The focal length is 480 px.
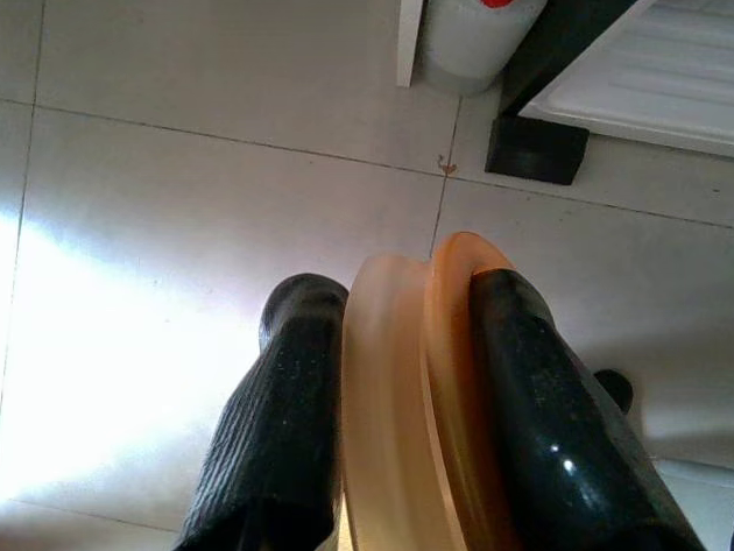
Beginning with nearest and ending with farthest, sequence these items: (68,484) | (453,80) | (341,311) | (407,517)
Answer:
(407,517) → (341,311) → (453,80) → (68,484)

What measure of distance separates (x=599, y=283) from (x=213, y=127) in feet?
1.841

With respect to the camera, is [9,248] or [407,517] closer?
[407,517]

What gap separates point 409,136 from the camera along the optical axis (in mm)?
625

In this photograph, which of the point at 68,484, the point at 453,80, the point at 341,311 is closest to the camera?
the point at 341,311

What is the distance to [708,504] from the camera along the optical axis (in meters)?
0.668

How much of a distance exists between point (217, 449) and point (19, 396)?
0.839m

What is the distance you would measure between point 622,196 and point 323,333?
0.653 meters

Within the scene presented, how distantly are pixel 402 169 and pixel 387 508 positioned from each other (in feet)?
1.946

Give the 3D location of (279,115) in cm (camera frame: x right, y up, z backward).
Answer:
(-11.7, 21.2, -62.9)

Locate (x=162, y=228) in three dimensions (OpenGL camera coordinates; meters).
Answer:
(-0.284, 0.065, -0.660)

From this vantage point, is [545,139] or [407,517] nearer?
[407,517]

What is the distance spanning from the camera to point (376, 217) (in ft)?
2.085

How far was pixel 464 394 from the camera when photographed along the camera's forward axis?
0.232 feet

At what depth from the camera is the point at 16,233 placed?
67.6 centimetres

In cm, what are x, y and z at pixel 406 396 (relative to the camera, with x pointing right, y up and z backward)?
(0.6, -1.9, -7.4)

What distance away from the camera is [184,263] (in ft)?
2.175

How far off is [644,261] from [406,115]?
374 mm

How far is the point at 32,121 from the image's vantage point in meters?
0.654

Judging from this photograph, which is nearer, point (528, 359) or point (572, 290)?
point (528, 359)

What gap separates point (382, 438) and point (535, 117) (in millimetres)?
593

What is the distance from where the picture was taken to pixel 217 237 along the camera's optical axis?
2.150 ft

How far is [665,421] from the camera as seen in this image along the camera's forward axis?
25.87 inches
